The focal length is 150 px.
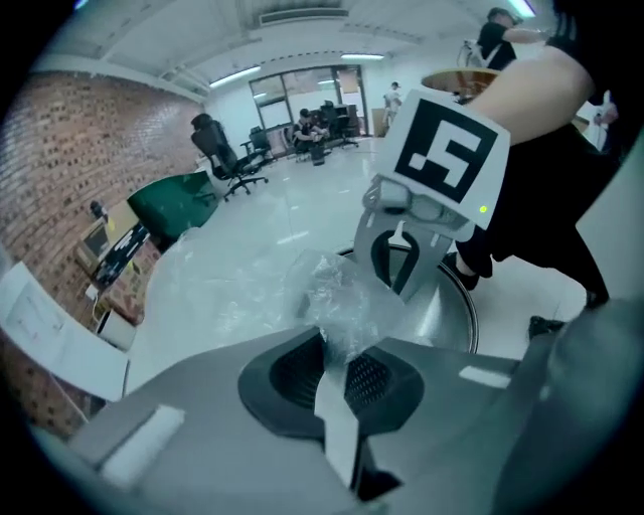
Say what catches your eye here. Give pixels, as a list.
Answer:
- trash bag (337, 297)

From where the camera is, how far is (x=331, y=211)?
99.7cm

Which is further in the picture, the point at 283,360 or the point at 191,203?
the point at 191,203

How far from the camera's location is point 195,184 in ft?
4.491

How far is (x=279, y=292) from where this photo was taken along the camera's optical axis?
600 millimetres

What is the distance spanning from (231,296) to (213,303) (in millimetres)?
109

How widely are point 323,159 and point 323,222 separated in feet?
6.071

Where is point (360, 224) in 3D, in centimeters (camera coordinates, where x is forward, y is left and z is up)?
(15.5, -3.8, 3.0)

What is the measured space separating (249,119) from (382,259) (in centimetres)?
485.6

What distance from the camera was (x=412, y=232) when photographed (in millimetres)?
130

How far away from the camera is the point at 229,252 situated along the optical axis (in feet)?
2.949

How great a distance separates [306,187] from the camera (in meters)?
1.457

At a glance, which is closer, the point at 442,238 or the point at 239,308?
the point at 442,238

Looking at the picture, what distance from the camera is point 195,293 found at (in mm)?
692

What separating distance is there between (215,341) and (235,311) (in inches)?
5.83

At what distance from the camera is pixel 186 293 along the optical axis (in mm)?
704

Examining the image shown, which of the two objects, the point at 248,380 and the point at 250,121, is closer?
the point at 248,380

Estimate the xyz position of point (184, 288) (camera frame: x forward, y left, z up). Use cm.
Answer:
(74.1, 87.5, -22.0)
